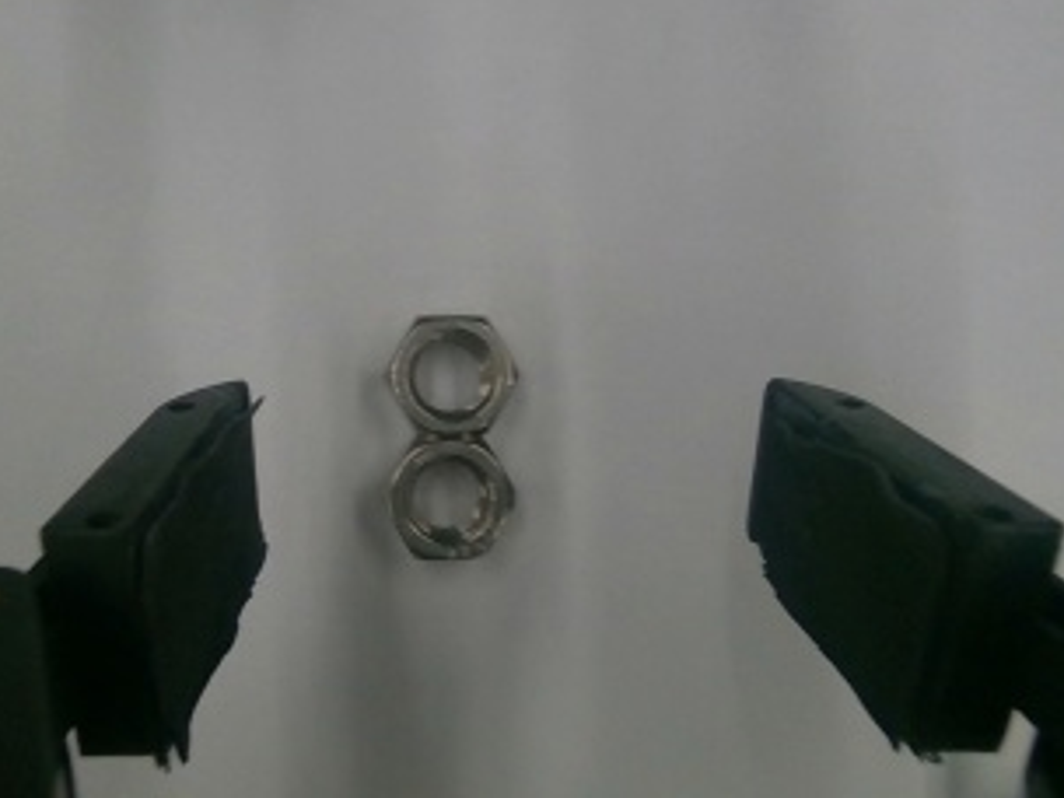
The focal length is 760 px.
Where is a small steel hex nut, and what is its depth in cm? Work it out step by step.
Location: (467, 334)
Opposite edges: (390, 376), (516, 376)
Apparent size = 516 − 390 = 126 px
Physical size ≈ 2.1 cm
Distance = focal length × physical size / apparent size = 760 × 2.1 / 126 = 12.7 cm
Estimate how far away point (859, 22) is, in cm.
14.7
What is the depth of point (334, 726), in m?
0.139
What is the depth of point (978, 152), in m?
0.148
